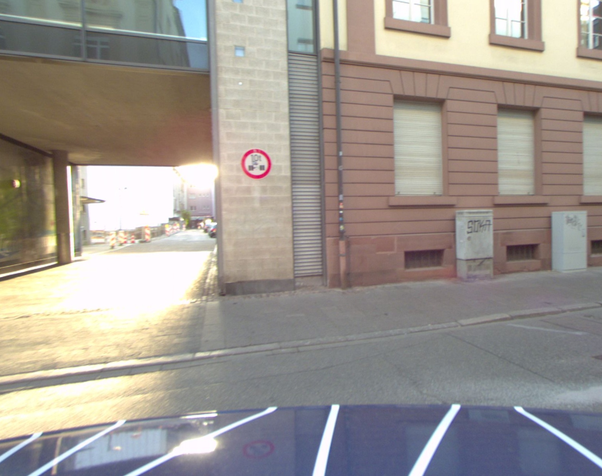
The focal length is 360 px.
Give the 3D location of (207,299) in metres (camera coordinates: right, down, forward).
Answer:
(-1.79, 1.21, 7.38)

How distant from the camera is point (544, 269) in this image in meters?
8.07

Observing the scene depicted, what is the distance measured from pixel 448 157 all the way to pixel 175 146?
372 inches

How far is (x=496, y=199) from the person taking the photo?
7817 mm

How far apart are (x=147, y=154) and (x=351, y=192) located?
10491mm

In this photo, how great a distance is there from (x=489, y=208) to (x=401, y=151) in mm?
2468

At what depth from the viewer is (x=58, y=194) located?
46.4 ft

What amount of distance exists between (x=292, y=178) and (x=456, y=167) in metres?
3.67

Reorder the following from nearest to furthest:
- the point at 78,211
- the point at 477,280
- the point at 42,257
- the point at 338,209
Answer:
the point at 338,209 → the point at 477,280 → the point at 42,257 → the point at 78,211

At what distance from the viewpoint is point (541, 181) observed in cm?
811

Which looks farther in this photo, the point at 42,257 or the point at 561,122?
the point at 42,257

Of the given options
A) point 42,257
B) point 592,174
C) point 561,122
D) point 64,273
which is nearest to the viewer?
point 561,122

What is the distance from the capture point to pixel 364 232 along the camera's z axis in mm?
7202

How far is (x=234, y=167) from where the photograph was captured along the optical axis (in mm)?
6726

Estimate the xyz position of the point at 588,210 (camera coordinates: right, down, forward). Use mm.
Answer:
(7356, -680, 8320)

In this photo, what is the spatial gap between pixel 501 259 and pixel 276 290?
5.20 m

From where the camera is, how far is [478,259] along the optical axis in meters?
7.34

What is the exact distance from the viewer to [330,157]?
22.9 ft

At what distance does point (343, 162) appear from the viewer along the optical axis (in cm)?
704

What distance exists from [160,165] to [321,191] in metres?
12.4

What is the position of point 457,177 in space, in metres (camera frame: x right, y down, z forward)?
(3.53, -1.34, 7.56)

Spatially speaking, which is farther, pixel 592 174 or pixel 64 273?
pixel 64 273

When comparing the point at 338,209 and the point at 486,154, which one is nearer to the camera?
the point at 338,209
